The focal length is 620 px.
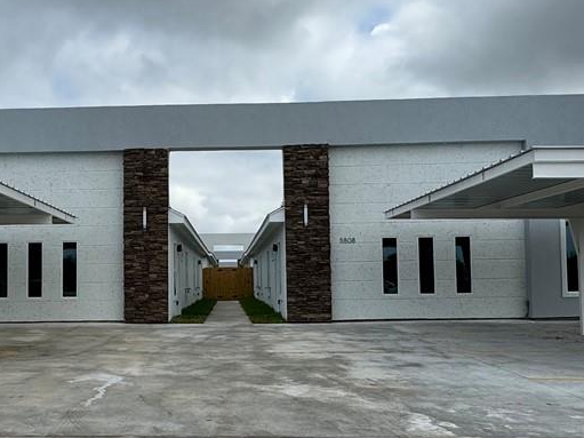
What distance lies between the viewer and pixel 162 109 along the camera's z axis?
19724mm

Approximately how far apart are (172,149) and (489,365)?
1240 cm

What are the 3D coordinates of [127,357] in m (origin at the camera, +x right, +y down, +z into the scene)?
(-3.10, 2.61, 11.28)

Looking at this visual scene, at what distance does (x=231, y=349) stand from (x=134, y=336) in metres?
3.61

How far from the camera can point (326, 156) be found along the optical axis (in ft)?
66.2

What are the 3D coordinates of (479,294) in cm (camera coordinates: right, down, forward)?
(578, 242, 2059)

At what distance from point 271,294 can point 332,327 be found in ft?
33.6

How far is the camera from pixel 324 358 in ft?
37.5

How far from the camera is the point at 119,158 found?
19.9 metres

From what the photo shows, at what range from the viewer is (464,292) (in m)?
20.6

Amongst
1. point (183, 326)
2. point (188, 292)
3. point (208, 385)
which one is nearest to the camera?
point (208, 385)

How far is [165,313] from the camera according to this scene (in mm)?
19400

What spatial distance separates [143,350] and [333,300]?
8654 mm

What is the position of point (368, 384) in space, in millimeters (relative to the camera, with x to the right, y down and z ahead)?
(1029, 2306, 8759)

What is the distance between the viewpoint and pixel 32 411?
6612 mm

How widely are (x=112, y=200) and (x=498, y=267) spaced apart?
12.5 metres

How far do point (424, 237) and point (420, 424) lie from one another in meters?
14.4

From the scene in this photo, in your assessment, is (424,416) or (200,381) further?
(200,381)

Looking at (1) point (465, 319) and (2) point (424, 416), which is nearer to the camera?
(2) point (424, 416)

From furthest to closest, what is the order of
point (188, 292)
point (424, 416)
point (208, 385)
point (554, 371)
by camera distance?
point (188, 292), point (554, 371), point (208, 385), point (424, 416)

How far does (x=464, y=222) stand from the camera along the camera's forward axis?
2065 centimetres

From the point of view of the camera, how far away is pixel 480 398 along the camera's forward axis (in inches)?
313

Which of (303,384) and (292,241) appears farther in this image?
(292,241)
